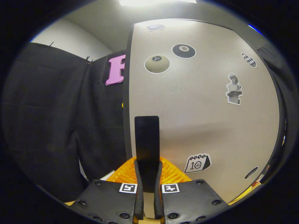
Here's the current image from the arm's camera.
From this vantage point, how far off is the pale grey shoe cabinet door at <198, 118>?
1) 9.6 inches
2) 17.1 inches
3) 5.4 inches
3)
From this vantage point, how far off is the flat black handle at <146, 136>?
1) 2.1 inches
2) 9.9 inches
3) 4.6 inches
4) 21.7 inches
3)
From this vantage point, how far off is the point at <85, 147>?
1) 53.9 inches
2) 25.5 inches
2)
